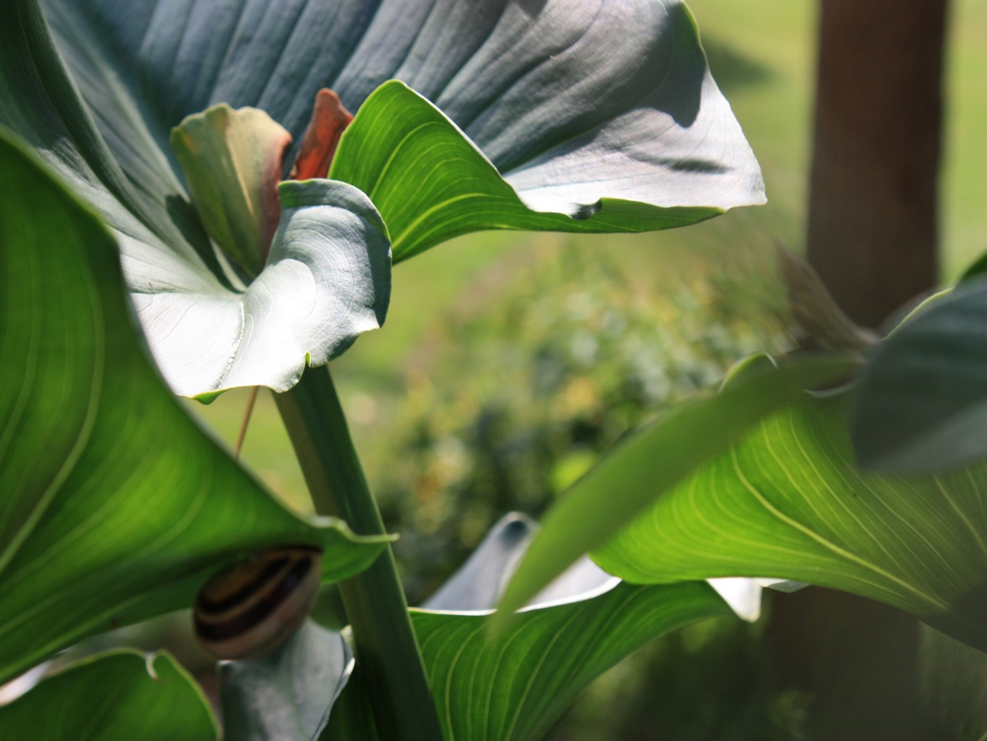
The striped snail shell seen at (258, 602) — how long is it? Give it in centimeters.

2.1 cm.

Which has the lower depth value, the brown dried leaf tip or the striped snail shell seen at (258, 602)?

The striped snail shell.

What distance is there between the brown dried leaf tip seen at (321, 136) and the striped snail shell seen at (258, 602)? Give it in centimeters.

7.7 cm.

